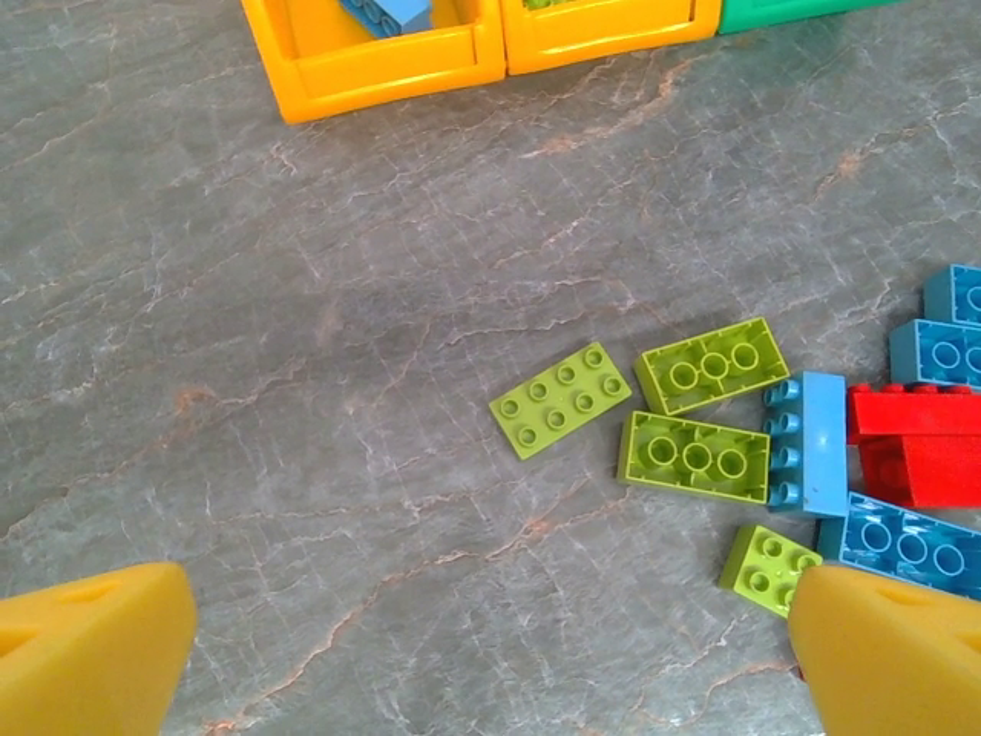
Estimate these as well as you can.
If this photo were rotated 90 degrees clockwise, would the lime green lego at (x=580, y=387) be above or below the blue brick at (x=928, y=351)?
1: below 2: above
2
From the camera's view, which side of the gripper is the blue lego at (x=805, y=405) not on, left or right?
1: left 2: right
1
